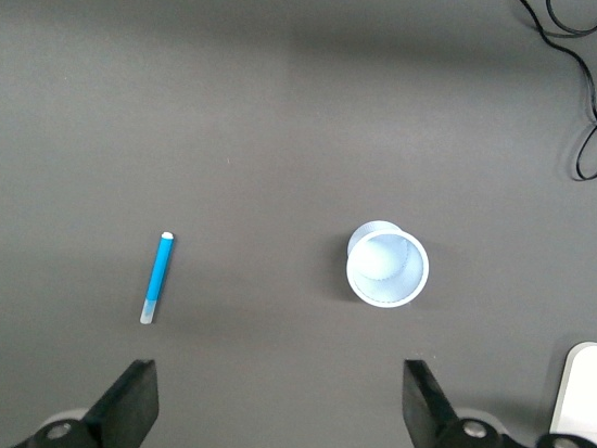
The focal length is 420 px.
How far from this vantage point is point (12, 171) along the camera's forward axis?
57.3 centimetres

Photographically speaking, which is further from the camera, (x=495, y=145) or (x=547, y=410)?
(x=547, y=410)

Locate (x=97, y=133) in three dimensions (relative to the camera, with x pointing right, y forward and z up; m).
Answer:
(-0.268, 0.558, 0.120)

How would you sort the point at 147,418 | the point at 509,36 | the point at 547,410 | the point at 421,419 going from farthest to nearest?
1. the point at 547,410
2. the point at 509,36
3. the point at 147,418
4. the point at 421,419

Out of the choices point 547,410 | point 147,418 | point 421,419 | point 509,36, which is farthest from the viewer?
point 547,410

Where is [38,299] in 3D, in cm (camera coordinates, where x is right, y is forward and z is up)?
(-37.3, 59.7, -10.9)

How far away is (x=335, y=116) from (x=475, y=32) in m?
0.198

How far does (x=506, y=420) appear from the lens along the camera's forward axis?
0.581 m

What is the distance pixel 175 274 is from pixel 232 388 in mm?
184

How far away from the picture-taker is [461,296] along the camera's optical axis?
0.560 meters

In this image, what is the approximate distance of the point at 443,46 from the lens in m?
0.517

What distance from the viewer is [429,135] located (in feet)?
1.748

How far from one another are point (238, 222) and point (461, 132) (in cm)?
31.1

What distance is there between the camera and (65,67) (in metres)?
0.549

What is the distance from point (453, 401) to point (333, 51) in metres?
0.499

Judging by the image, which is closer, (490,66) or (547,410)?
(490,66)

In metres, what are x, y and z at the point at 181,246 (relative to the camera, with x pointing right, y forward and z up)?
(-0.159, 0.573, -0.031)

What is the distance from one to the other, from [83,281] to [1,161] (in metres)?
0.197

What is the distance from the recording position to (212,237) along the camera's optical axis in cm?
56.9

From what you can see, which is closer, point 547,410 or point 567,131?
point 567,131

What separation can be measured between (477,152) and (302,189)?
228 mm

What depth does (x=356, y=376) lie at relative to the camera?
0.585 metres

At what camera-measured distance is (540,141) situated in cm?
52.6
